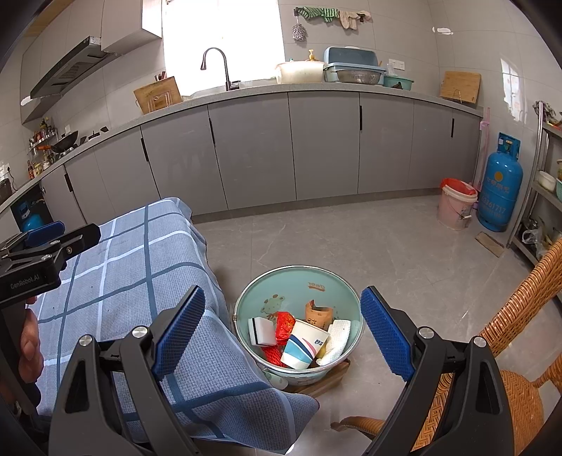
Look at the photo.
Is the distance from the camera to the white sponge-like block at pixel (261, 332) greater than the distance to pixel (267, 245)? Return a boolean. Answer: False
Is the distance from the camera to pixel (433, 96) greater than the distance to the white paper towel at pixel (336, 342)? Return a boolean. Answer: True
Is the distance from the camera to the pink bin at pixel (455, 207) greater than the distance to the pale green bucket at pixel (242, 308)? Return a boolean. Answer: True
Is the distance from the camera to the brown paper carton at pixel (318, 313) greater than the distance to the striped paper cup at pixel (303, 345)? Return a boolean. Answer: True
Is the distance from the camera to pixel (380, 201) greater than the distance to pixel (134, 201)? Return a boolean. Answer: True
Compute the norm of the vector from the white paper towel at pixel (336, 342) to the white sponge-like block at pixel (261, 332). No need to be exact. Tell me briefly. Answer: I'd say 14 centimeters.
